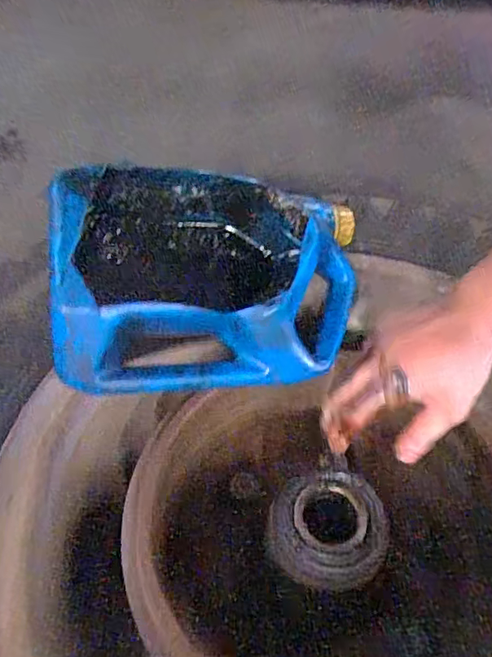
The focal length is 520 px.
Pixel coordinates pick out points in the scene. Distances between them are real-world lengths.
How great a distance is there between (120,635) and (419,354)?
0.424m

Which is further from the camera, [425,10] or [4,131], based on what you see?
[425,10]

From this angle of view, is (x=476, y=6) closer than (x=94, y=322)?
No

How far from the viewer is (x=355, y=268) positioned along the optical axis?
63.4 cm

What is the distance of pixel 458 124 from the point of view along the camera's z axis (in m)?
1.611

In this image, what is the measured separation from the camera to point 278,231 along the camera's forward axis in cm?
59.2

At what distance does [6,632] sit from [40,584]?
38 mm

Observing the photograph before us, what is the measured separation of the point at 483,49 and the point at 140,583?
1618 mm

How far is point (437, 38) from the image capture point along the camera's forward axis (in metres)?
1.438

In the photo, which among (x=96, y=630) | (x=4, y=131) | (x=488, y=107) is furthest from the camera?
(x=488, y=107)

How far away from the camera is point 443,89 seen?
153.0 centimetres

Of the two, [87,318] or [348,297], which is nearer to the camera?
[87,318]

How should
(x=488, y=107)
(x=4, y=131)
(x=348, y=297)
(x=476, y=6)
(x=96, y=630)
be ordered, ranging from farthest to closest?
1. (x=488, y=107)
2. (x=476, y=6)
3. (x=348, y=297)
4. (x=4, y=131)
5. (x=96, y=630)

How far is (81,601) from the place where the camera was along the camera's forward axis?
1.354 ft

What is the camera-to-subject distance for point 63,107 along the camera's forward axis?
1.450 ft

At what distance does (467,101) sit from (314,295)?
136.1cm

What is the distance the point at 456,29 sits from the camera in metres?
1.430

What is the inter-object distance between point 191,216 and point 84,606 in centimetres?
38.3

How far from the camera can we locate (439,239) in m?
0.667

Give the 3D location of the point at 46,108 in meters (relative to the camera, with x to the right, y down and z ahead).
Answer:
(-0.168, -0.186, 0.440)

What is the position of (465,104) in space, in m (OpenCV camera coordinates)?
(0.673, -0.686, 1.599)

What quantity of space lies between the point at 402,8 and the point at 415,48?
0.381 ft

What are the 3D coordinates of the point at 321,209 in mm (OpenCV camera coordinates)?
(80, -127, 553)
